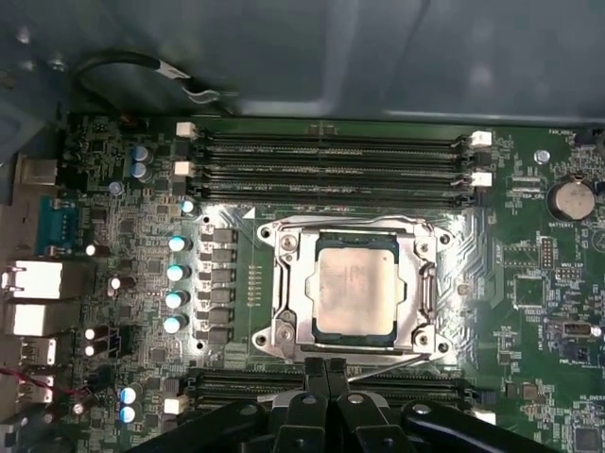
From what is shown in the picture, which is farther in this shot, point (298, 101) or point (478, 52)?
point (298, 101)

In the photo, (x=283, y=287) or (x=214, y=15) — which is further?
(x=283, y=287)

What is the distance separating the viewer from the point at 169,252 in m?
0.198

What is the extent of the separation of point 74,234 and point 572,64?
240 mm

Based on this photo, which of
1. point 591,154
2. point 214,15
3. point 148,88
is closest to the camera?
point 214,15

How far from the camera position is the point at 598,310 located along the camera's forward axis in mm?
193

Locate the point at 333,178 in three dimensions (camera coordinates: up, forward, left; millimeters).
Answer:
(27, 198, -17)

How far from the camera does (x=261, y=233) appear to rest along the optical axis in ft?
0.648

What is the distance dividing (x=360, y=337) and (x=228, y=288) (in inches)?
2.83

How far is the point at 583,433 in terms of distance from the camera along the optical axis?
0.189 m

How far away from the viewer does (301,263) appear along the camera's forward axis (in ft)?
0.625

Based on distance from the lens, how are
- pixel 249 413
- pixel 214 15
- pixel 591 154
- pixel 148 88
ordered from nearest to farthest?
pixel 249 413 < pixel 214 15 < pixel 148 88 < pixel 591 154

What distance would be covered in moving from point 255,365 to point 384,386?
66 millimetres

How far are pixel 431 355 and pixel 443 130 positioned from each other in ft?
0.386

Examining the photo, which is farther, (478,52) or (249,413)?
(478,52)

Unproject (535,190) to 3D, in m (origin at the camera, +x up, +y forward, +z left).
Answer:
(0.022, 0.198, -0.125)

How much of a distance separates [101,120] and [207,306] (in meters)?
0.118

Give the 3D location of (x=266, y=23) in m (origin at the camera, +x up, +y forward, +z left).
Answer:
(0.072, 0.129, 0.012)

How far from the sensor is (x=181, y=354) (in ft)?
0.637

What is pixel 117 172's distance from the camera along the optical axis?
20.2cm

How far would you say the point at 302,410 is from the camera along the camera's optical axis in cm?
10.4

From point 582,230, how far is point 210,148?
0.663 feet

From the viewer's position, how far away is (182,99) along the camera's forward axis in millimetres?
188
